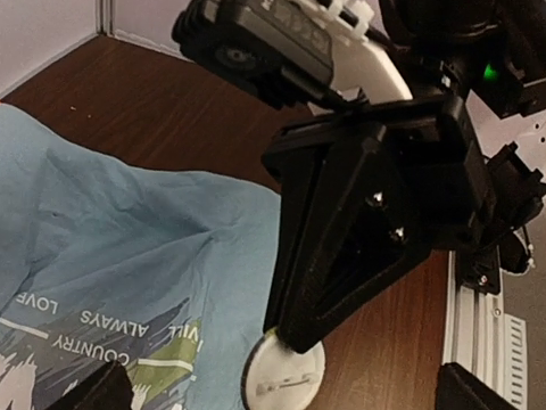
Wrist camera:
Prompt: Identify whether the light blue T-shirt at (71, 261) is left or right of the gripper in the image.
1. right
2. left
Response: 2

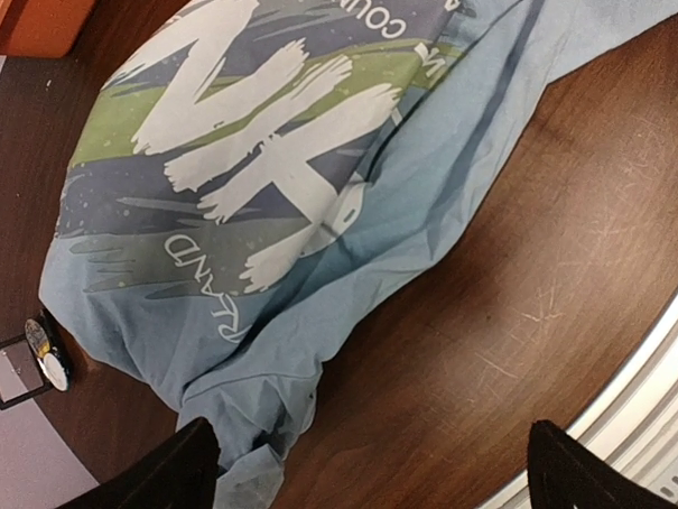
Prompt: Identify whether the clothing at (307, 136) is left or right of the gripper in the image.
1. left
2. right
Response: 1

